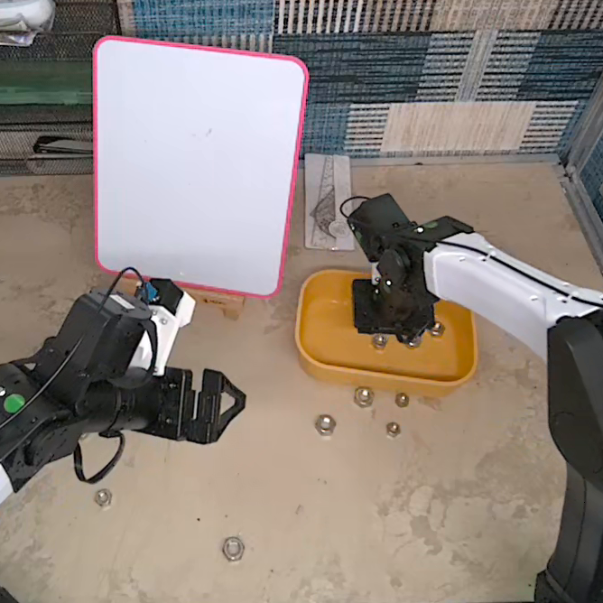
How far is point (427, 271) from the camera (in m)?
0.694
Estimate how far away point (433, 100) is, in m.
1.172
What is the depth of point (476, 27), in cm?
107.0
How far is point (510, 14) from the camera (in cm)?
105.4
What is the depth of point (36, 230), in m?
1.151
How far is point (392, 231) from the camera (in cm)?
78.9
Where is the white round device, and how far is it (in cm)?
(24, 4), 90.3 cm
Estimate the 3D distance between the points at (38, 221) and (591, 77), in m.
0.957
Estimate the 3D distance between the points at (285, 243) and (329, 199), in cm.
25.7
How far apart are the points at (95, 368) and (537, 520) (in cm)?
62.3
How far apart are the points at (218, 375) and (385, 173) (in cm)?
69.1
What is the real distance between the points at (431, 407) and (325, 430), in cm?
15.4
